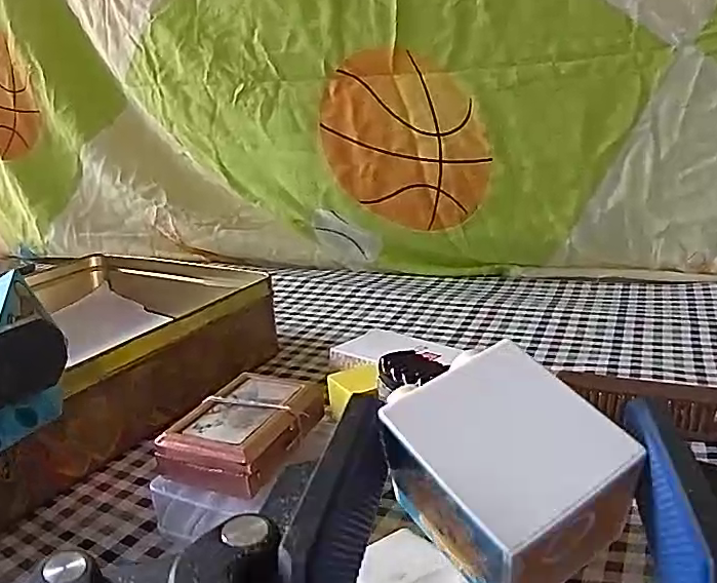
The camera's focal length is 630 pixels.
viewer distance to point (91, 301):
49.1 cm
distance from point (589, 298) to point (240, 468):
36.0 cm
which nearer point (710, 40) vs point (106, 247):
Point (710, 40)
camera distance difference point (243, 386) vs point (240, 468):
5.9 cm
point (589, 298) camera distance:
48.5 cm
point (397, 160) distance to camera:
53.1 cm
